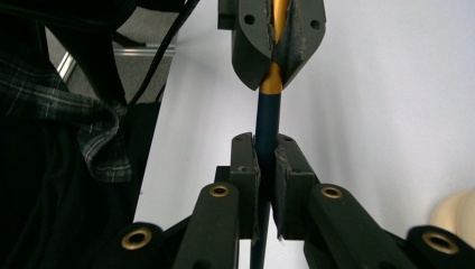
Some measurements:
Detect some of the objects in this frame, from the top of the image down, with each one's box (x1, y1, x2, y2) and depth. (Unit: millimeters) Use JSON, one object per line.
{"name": "black chair", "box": [0, 0, 184, 104], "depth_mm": 327}
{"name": "beige round object", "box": [429, 189, 473, 236], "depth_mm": 203}

